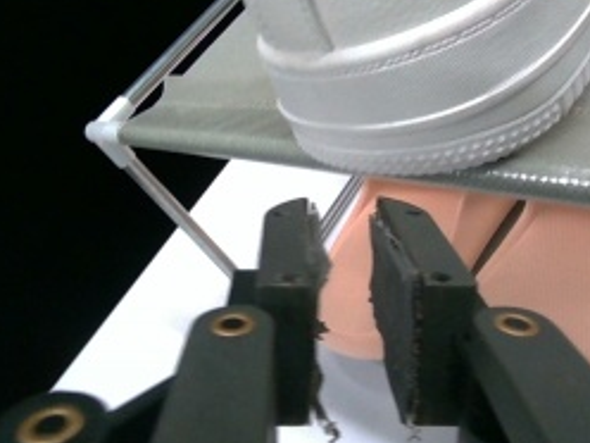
> Need the farther of point 34,184 and point 277,17 from the camera.
point 34,184
> distance camera point 229,108
Report lengths in centimetres. Number only.
21.3
> At what distance from the camera does point 277,51 appear? Report lengths in centimetres. Number only.
12.1
> Please tell me the depth of point 462,101 as seen from the camera. Report lengths in centimetres. Number only.
10.4
> In terms of depth, which comes first from the camera: point 8,58 or point 531,246?
point 531,246
> distance point 277,51 and point 531,246
Report lengths in centimetres. Number only.
21.3
